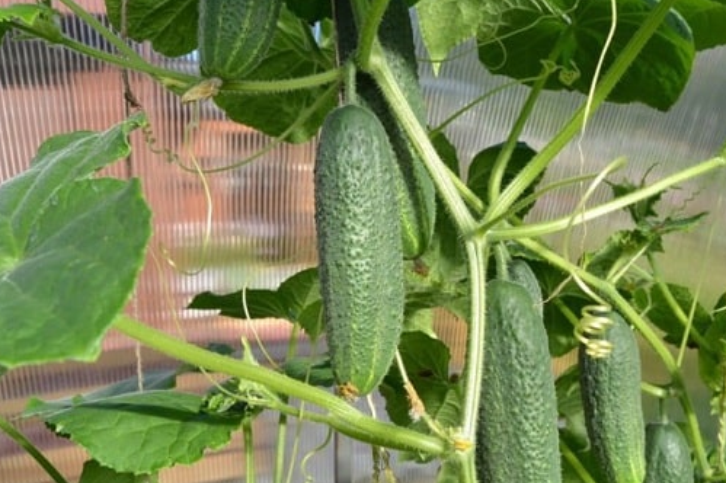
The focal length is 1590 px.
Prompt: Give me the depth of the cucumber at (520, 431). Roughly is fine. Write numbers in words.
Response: sixty-two centimetres

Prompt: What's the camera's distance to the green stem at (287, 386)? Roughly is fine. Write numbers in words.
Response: sixty-one centimetres

